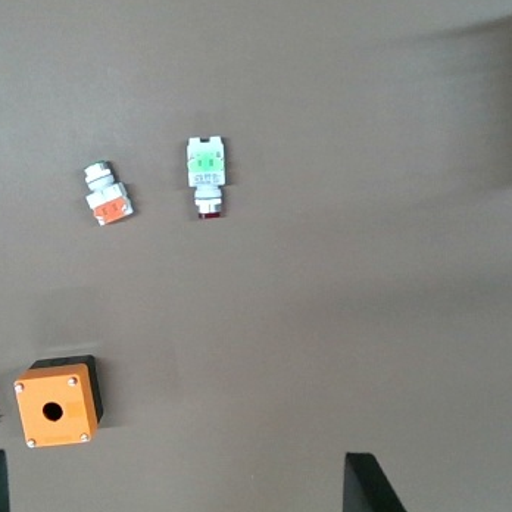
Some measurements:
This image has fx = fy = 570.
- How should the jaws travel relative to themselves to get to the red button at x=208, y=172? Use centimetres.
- I'd say 0.6 cm to the right, 12.3 cm up and 42.3 cm forward.
